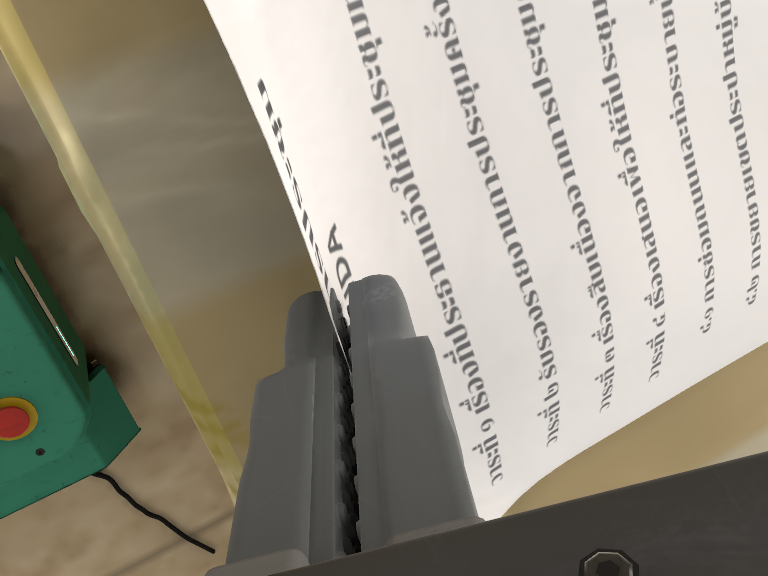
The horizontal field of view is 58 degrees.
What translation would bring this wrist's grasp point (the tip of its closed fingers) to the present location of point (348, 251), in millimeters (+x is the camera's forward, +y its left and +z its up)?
(6, 1, 16)

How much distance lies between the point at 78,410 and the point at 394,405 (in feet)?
2.228

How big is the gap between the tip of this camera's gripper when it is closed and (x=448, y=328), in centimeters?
3.9

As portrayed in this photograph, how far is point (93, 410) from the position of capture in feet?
2.750

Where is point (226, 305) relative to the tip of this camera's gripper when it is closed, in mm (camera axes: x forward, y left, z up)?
(17, 32, 3)

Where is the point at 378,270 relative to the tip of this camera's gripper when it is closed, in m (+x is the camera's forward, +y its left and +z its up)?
(0.015, -0.005, 0.012)

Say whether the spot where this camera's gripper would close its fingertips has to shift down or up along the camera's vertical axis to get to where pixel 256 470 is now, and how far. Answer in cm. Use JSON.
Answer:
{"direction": "down", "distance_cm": 1.8}

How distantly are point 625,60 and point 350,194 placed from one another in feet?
0.286

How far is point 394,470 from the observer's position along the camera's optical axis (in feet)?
0.300

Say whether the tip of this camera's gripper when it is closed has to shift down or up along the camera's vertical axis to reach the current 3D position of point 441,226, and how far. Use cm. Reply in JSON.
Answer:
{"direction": "up", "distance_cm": 2.3}

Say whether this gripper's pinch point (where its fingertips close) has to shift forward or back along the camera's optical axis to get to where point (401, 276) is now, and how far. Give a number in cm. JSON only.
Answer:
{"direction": "forward", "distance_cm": 2.1}

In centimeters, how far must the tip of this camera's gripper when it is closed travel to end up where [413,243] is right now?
3.1

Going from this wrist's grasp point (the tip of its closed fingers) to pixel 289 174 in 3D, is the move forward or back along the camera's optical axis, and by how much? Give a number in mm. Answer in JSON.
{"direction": "back", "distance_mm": 22}

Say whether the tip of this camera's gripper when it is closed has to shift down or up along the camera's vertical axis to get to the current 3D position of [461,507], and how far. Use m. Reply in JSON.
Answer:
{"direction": "down", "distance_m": 0.019}

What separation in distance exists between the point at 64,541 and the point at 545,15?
1.072 m

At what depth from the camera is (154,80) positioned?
0.475 feet

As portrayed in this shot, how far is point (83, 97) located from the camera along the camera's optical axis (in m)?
0.141

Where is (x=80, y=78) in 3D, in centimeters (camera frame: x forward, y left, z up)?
(13.9, 6.0, 4.2)

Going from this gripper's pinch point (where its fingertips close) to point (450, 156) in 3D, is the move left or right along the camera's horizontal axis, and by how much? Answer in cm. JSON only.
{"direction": "right", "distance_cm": 2.3}

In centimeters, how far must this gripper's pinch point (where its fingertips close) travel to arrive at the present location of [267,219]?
3.5
